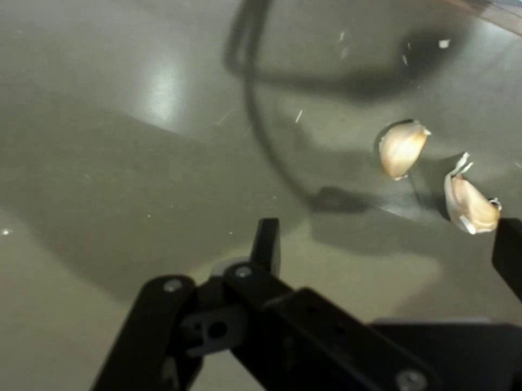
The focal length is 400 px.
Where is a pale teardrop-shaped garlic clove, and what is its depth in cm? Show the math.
Position in the image: (403, 149)
Endpoints: (384, 169), (418, 123)
Apparent size = √((418 - 384)² + (169 - 123)²) = 57 px
Actual size ≈ 2.8 cm
Distance = focal length · actual size / apparent size = 400 · 2.8 / 57 = 19.6 cm
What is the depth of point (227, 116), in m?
0.20
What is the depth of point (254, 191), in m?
0.22
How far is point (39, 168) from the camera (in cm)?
22.1
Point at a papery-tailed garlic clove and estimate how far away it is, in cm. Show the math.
Position in the image: (475, 207)
Endpoints: (449, 171), (488, 232)
Apparent size = √((488 - 449)² + (232 - 171)²) = 72 px
Actual size ≈ 3.9 cm
Distance = focal length · actual size / apparent size = 400 · 3.9 / 72 = 21.7 cm
